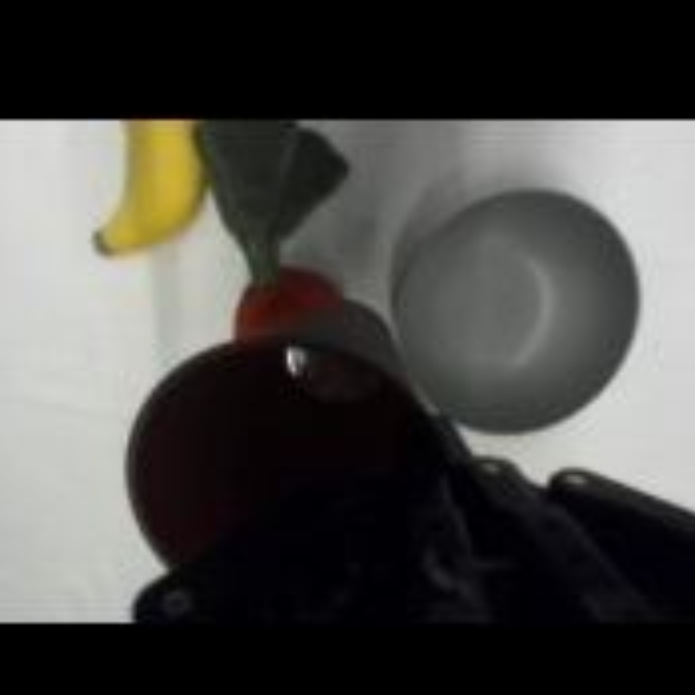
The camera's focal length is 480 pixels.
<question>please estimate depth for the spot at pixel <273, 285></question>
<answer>34.9 cm</answer>
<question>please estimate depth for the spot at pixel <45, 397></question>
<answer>40.1 cm</answer>
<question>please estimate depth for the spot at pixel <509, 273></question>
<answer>39.8 cm</answer>
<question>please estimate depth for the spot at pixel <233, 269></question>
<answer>39.1 cm</answer>
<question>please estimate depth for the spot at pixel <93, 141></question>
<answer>36.8 cm</answer>
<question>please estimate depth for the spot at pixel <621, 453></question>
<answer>44.0 cm</answer>
